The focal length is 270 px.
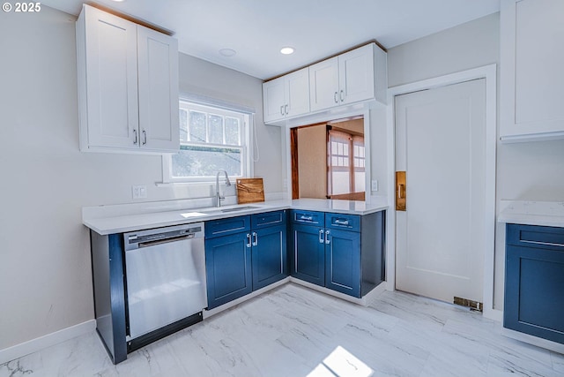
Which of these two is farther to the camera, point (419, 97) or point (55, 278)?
point (419, 97)

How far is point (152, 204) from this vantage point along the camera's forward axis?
2580mm

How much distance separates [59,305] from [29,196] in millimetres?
861

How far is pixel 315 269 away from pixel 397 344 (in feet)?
3.52

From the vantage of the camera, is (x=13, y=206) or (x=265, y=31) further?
(x=265, y=31)

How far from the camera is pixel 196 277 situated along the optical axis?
7.40ft

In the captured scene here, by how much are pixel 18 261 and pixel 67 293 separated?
0.41m

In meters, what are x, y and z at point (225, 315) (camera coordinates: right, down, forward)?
(-0.51, 1.14, 2.45)

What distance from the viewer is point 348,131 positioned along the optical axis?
468 centimetres

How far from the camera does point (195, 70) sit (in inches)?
114

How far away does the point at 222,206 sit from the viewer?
3117 millimetres

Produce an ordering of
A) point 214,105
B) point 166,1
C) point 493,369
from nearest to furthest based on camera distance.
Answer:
point 493,369 → point 166,1 → point 214,105

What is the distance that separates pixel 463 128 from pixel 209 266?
8.52 ft

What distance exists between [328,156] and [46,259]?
11.3 ft

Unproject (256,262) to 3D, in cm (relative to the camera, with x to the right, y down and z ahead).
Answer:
(-26, 75, 275)

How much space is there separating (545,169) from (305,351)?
89.4 inches

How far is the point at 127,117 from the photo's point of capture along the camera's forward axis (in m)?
2.17

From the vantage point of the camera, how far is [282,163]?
3893mm

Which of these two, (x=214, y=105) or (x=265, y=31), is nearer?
(x=265, y=31)

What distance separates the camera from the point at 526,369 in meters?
1.70

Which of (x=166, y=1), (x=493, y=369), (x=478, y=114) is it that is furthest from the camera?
(x=478, y=114)

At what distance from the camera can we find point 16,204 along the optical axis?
6.35ft

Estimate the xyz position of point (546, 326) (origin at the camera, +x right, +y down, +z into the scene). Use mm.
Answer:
(1762, 915, 1807)
